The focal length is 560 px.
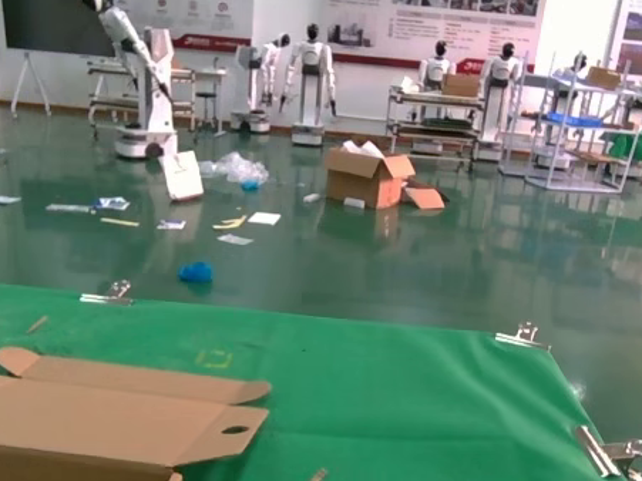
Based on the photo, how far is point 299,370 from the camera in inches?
25.94

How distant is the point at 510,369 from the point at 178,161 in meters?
3.800

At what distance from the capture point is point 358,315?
261.9cm

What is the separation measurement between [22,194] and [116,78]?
10.093 ft

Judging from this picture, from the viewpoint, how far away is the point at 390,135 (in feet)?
21.100

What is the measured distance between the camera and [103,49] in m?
6.472

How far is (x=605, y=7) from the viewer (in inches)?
231.67

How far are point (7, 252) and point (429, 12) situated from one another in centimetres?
505.4

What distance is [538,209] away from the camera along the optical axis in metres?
4.791

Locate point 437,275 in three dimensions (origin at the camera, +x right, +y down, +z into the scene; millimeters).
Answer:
(681, 205, 3224)

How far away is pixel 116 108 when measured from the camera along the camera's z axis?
6573 millimetres

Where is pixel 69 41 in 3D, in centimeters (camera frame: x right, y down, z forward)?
(-286.1, -225.5, 656.3)

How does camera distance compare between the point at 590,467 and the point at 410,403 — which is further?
the point at 410,403

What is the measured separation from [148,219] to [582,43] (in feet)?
16.494

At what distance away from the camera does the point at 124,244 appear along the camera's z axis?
3229 mm

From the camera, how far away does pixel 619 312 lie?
9.326 ft

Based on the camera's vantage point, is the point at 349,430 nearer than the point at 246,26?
Yes

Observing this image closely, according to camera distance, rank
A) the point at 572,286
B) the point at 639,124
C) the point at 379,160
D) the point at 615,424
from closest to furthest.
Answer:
1. the point at 615,424
2. the point at 572,286
3. the point at 379,160
4. the point at 639,124

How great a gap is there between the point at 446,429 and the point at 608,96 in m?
5.875

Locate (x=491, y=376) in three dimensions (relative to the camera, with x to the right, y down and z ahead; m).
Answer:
(0.210, 0.167, 0.669)

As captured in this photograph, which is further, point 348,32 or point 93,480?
point 348,32

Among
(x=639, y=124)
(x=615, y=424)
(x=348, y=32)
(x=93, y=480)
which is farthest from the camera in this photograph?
(x=348, y=32)

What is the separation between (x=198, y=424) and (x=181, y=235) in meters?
3.049
